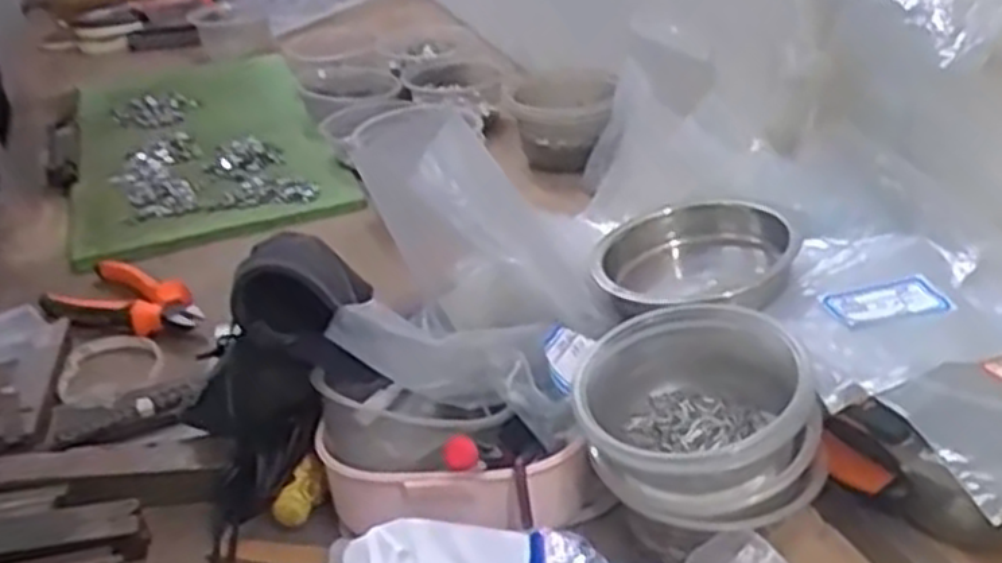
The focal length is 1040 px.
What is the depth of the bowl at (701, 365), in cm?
52.9
